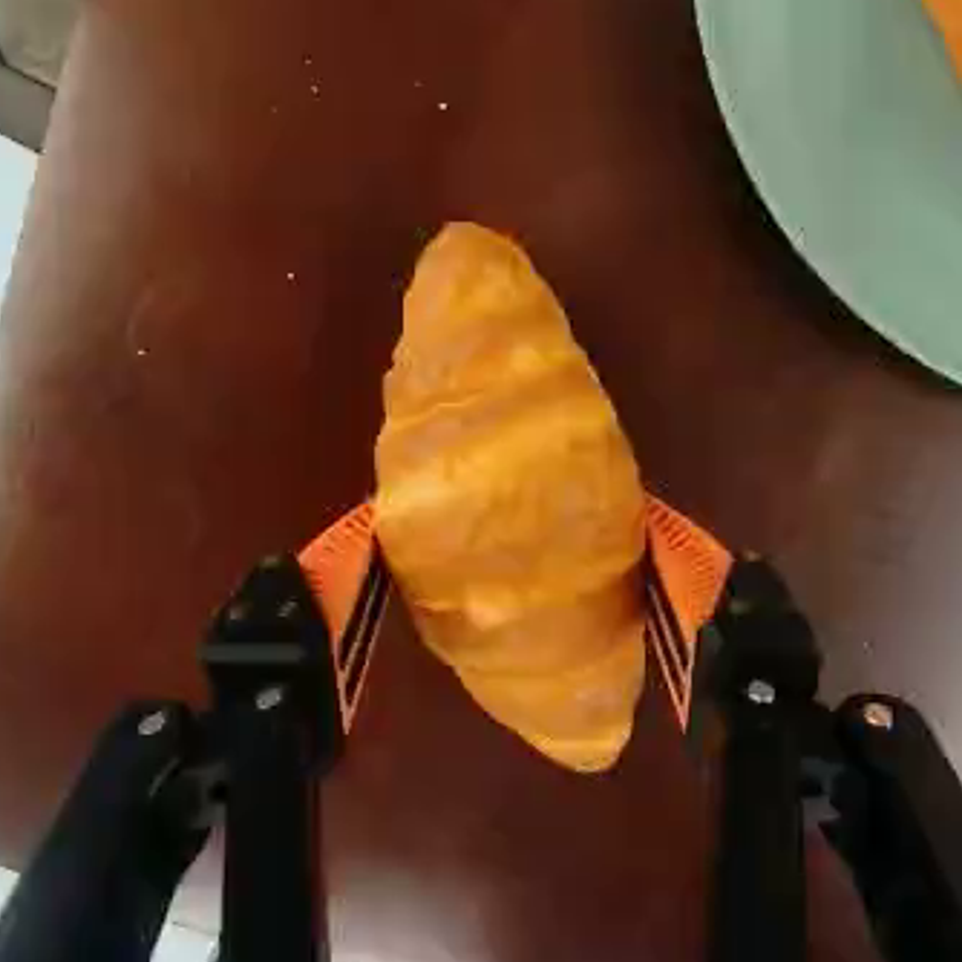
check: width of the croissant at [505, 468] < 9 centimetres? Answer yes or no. Yes.
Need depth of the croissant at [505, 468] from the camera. 15.1 centimetres.
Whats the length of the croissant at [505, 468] 11.9 centimetres.
